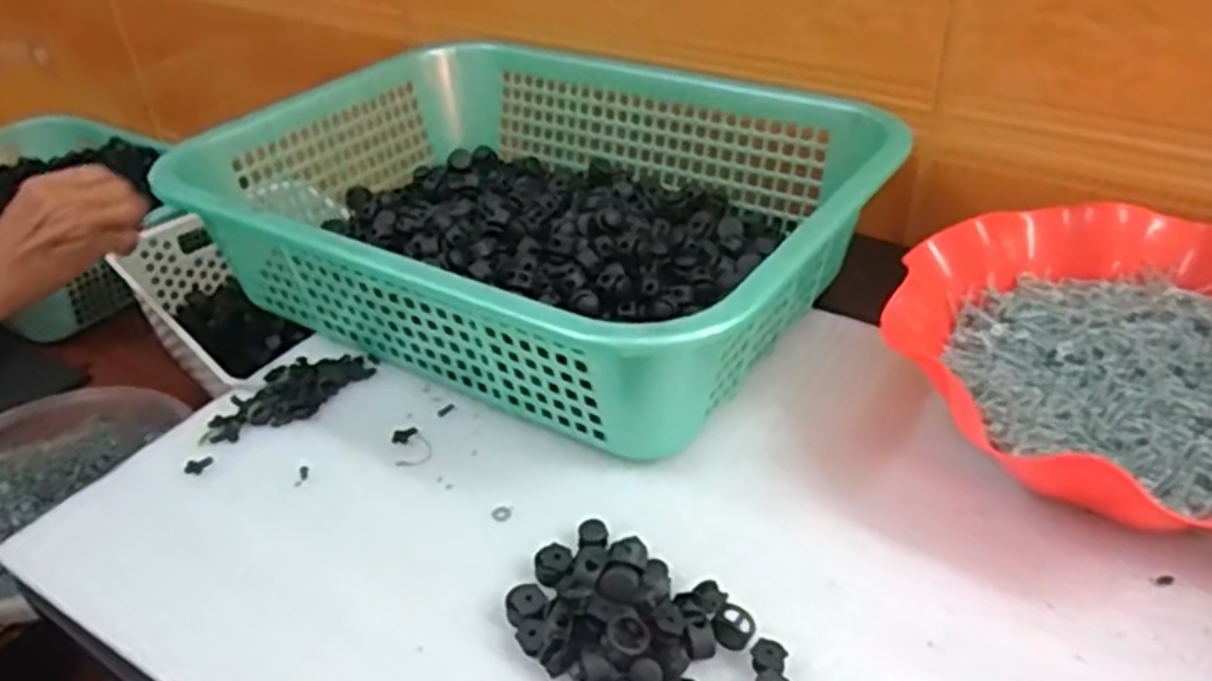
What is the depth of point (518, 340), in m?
0.529
